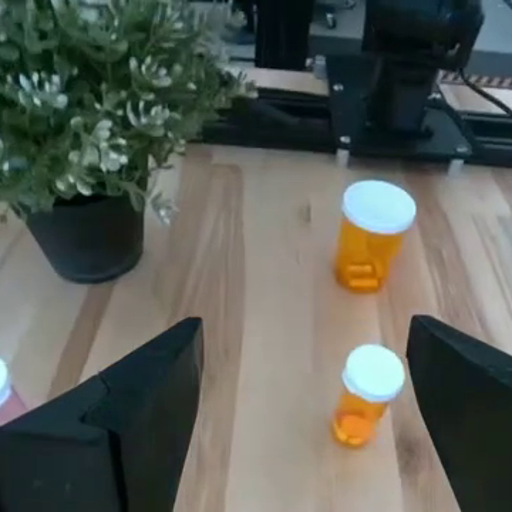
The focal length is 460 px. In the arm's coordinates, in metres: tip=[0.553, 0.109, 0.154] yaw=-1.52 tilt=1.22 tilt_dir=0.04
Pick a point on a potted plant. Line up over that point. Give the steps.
Potted plant: pixel (39, 98)
Spot straight below the gripper: below the image
Offset right in the image ~ -0.104 m
Offset up in the image ~ 0.112 m
Image right, in the arm's axes = (cos(yaw), sin(yaw)) = (cos(-1.52), sin(-1.52)) = (0.051, -0.999)
Image up, in the arm's axes = (-sin(yaw), cos(yaw)) = (0.999, 0.051)
Move = offset right * image right + offset up * image up = -0.104 * (0.051, -0.999) + 0.112 * (0.999, 0.051) = (0.107, 0.110) m
New position = tip + move = (0.553, 0.109) + (0.107, 0.110) = (0.660, 0.219) m
Length of the move = sqrt(0.107**2 + 0.110**2) = 0.153 m
Lined up to begin with (within 0.02 m)? 0.153 >= 0.02, so no
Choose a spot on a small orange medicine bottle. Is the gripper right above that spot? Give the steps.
Small orange medicine bottle: pixel (374, 369)
Spot straight below the gripper: below the image
Offset right in the image ~ 0.041 m
Offset up in the image ~ 0.055 m
Image right, in the arm's axes = (cos(yaw), sin(yaw)) = (cos(-1.52), sin(-1.52)) = (0.051, -0.999)
Image up, in the arm's axes = (-sin(yaw), cos(yaw)) = (0.999, 0.051)
Move = offset right * image right + offset up * image up = 0.041 * (0.051, -0.999) + 0.055 * (0.999, 0.051) = (0.057, -0.038) m
New position = tip + move = (0.553, 0.109) + (0.057, -0.038) = (0.610, 0.071) m
Length of the move = sqrt(0.057**2 + (-0.038)**2) = 0.069 m
Lined up (within 0.02 m)? 0.069 >= 0.02, so no
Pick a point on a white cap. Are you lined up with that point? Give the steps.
White cap: pixel (377, 205)
Spot straight below the gripper: below the image
Offset right in the image ~ 0.060 m
Offset up in the image ~ 0.170 m
Image right, in the arm's axes = (cos(yaw), sin(yaw)) = (cos(-1.52), sin(-1.52)) = (0.051, -0.999)
Image up, in the arm's axes = (-sin(yaw), cos(yaw)) = (0.999, 0.051)
Move = offset right * image right + offset up * image up = 0.060 * (0.051, -0.999) + 0.170 * (0.999, 0.051) = (0.173, -0.051) m
New position = tip + move = (0.553, 0.109) + (0.173, -0.051) = (0.726, 0.058) m
Length of the move = sqrt(0.173**2 + (-0.051)**2) = 0.180 m
Lined up (within 0.02 m)? 0.180 >= 0.02, so no
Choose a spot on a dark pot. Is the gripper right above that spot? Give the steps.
Dark pot: pixel (90, 233)
Spot straight below the gripper: below the image
Offset right in the image ~ -0.116 m
Offset up in the image ~ 0.147 m
Image right, in the arm's axes = (cos(yaw), sin(yaw)) = (cos(-1.52), sin(-1.52)) = (0.051, -0.999)
Image up, in the arm's axes = (-sin(yaw), cos(yaw)) = (0.999, 0.051)
Move = offset right * image right + offset up * image up = -0.116 * (0.051, -0.999) + 0.147 * (0.999, 0.051) = (0.141, 0.123) m
New position = tip + move = (0.553, 0.109) + (0.141, 0.123) = (0.694, 0.232) m
Length of the move = sqrt(0.141**2 + 0.123**2) = 0.187 m
Lined up (within 0.02 m)? 0.187 >= 0.02, so no
